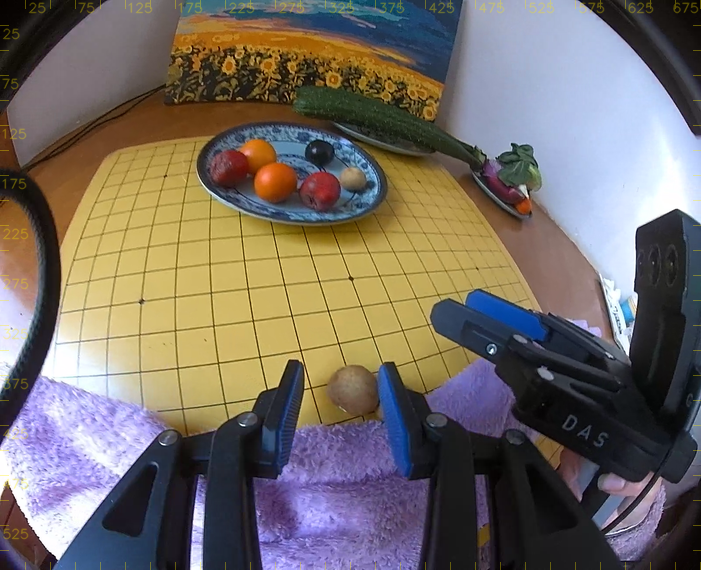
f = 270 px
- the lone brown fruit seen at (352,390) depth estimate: 5 in
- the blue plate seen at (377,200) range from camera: 8 in
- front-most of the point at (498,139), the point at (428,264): the point at (428,264)
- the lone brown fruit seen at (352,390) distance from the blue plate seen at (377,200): 6 in
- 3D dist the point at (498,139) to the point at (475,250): 16 in
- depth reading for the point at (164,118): 10 in
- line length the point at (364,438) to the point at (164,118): 17 in
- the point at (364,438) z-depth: 5 in
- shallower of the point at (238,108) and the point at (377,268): the point at (377,268)
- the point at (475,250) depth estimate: 10 in
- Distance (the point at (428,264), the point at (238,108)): 14 in
